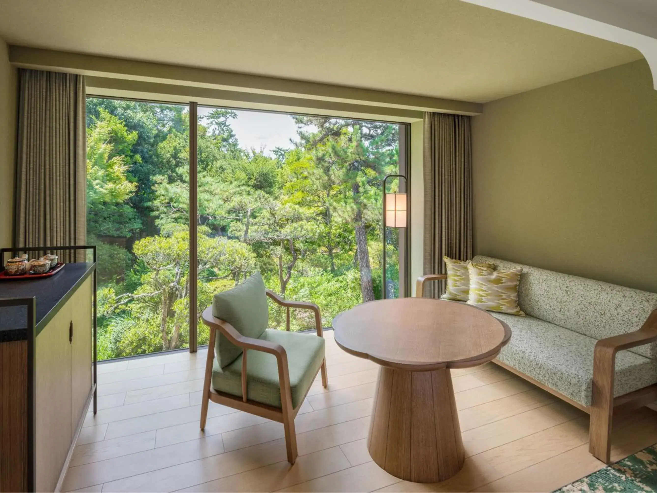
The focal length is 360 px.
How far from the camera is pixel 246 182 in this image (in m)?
3.71

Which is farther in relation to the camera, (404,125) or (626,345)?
(404,125)

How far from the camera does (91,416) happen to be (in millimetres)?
2354

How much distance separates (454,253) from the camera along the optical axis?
3973 millimetres

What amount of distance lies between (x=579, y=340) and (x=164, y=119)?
12.4 feet

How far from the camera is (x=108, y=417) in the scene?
2.35 meters

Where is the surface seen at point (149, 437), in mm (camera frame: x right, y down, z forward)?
(-1045, 1121, 2145)

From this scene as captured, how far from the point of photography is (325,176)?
397cm

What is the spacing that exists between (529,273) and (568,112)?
4.65 feet

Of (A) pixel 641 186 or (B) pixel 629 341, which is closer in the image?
(B) pixel 629 341

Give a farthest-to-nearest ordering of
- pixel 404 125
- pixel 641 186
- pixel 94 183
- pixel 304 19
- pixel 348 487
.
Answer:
pixel 404 125, pixel 94 183, pixel 641 186, pixel 304 19, pixel 348 487

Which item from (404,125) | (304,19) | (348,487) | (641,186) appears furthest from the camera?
(404,125)

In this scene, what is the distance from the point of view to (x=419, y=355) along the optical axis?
168cm

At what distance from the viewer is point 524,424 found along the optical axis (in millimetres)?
2225

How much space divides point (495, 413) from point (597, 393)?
621mm

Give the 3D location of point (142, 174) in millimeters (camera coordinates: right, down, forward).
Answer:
(-1616, -627, 3185)

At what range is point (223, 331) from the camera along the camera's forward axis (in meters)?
1.98

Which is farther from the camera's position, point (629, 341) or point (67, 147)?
point (67, 147)

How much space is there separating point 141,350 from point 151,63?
2427 millimetres

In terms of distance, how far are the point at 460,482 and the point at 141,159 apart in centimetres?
329

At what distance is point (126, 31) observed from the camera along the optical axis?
2.25m

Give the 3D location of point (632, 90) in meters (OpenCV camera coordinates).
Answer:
(2.22, -1.14, 2.58)

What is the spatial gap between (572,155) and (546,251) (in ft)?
2.85
